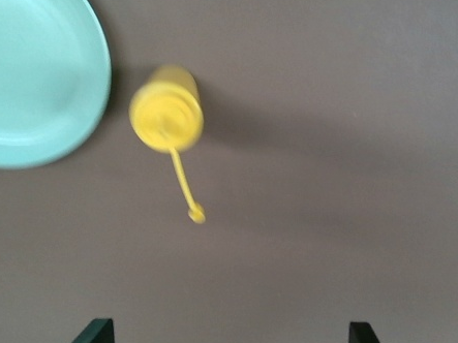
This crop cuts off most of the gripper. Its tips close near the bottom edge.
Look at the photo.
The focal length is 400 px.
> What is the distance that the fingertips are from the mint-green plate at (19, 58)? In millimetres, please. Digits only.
343
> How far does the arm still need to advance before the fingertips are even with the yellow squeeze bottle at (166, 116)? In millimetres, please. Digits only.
110
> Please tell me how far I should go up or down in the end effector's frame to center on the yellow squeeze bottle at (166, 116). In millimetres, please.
93 up
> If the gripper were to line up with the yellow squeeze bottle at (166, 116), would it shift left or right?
left
